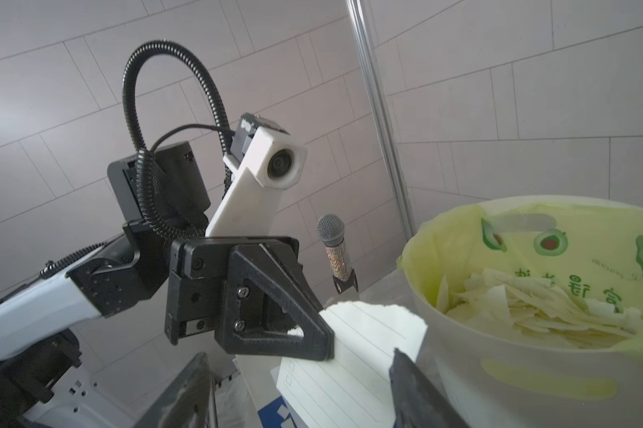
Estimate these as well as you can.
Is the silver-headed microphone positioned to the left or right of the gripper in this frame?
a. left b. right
b.
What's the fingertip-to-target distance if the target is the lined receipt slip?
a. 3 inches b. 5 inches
a.
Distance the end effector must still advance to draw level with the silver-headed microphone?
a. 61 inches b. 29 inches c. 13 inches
c.
